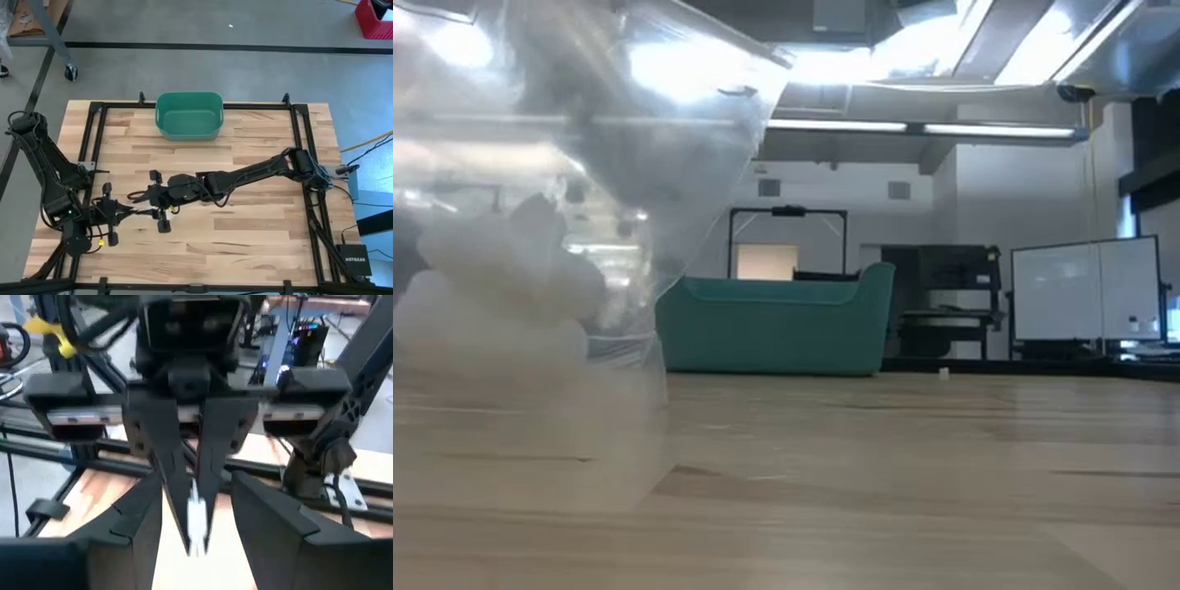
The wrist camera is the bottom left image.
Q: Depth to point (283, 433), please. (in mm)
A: 199 millimeters
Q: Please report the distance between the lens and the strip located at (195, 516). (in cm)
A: 13.0 centimeters
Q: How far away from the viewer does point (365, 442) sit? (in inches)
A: 72.5 inches
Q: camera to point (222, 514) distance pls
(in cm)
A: 40.0 centimeters
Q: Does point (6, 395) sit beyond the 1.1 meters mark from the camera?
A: yep
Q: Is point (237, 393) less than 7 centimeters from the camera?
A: nope
